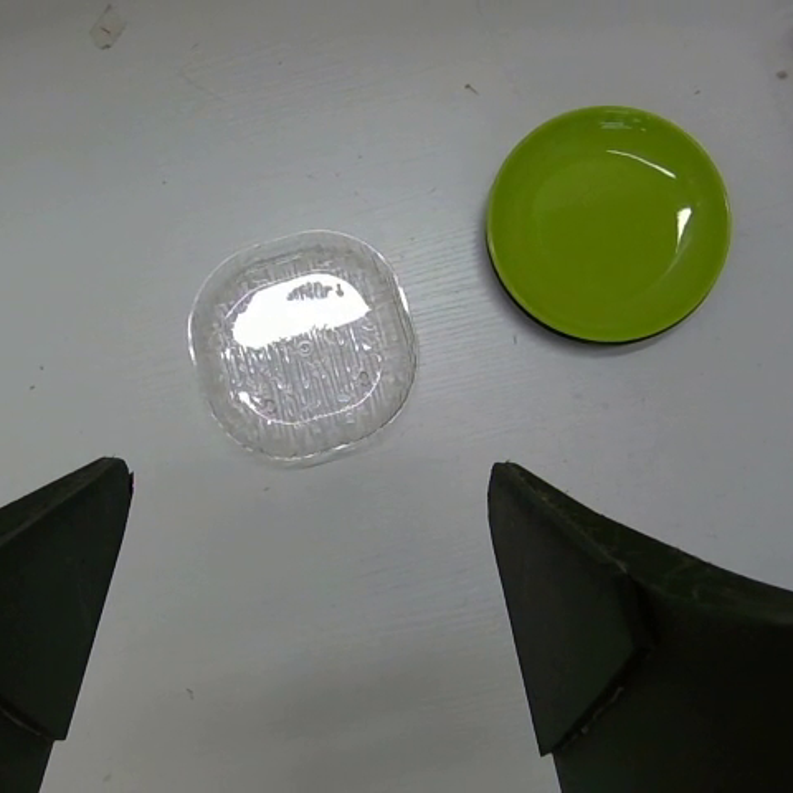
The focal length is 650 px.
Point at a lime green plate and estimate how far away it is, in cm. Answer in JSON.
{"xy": [608, 223], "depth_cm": 42.0}
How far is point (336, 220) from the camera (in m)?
0.44
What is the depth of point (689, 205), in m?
0.41
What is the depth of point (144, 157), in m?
0.46
